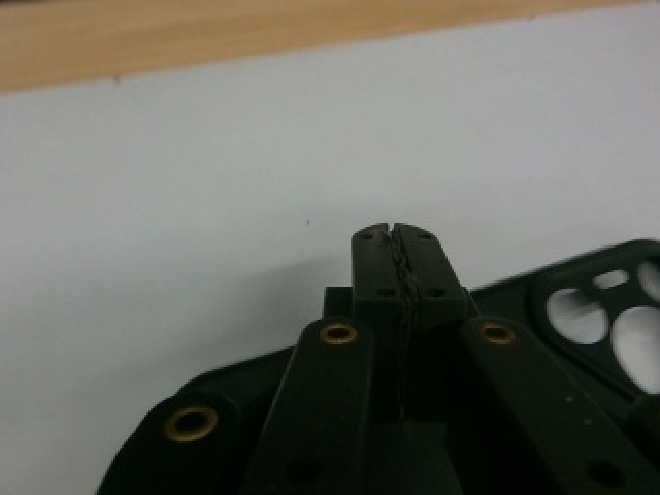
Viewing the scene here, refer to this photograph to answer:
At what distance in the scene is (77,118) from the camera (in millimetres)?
165

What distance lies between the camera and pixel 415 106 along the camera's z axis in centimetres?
18.0

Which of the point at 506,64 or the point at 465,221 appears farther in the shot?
the point at 506,64

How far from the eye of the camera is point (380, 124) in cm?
17.3

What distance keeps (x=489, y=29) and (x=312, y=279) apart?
160mm

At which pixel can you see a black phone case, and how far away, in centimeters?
[654,341], 12.8 centimeters

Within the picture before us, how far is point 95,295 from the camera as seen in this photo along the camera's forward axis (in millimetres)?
130

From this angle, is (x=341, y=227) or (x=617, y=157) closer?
(x=341, y=227)

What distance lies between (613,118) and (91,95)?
0.692 ft

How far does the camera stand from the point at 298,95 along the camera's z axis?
0.179 metres

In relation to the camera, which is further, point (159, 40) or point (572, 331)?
point (159, 40)

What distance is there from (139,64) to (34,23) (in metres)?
0.066

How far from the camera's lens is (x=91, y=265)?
135 mm

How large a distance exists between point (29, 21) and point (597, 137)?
10.32 inches

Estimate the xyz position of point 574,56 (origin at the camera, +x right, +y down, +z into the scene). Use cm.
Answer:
(11.6, -9.0, 20.6)

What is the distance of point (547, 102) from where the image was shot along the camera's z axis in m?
0.187

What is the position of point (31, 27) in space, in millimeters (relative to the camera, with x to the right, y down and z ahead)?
(-139, -103, 214)

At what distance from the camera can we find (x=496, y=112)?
0.595 feet
